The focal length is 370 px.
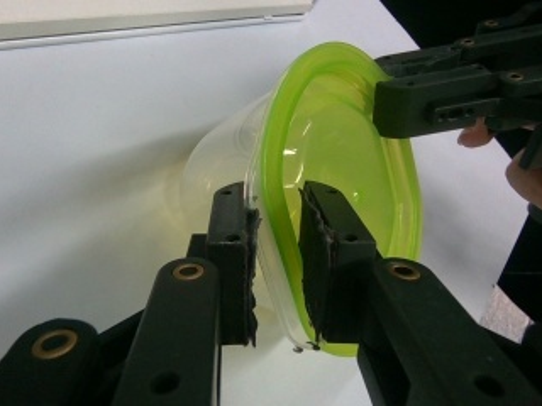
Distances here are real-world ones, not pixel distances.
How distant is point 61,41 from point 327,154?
0.141m

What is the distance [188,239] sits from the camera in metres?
0.163

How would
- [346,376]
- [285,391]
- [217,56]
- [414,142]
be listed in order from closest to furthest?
[285,391]
[346,376]
[217,56]
[414,142]

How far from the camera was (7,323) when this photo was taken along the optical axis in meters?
0.112

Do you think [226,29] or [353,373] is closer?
[353,373]

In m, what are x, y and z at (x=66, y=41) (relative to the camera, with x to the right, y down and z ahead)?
(-0.101, -0.080, 0.174)

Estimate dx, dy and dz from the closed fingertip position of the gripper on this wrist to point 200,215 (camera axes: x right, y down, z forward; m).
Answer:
(-0.033, -0.002, 0.056)

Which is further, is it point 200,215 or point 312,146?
point 200,215

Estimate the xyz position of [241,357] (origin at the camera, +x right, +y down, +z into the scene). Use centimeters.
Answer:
(-1.2, 6.4, 15.0)

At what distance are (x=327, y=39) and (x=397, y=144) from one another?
0.657 feet

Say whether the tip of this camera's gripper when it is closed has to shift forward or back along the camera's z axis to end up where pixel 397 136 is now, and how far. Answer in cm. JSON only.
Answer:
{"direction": "forward", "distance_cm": 3.6}

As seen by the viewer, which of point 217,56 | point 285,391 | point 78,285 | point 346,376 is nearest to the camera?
point 78,285

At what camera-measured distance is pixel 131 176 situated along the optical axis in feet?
0.529

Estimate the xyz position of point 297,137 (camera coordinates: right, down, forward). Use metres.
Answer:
(0.009, -0.024, 0.137)

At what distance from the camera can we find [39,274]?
0.405 feet

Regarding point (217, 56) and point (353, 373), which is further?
point (217, 56)

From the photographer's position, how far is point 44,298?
4.76 inches

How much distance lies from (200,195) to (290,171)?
5.8 cm

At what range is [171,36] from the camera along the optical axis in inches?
8.67

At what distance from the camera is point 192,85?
0.210 m

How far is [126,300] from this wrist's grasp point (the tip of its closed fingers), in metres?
0.066

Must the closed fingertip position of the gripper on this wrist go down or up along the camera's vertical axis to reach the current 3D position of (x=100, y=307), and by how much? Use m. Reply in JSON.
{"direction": "down", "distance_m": 0.031}

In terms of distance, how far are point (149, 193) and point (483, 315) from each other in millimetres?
239

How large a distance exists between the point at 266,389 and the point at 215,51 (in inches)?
7.80

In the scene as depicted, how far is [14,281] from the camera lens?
0.118 m

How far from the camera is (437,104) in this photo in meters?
0.142

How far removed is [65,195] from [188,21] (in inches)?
5.57
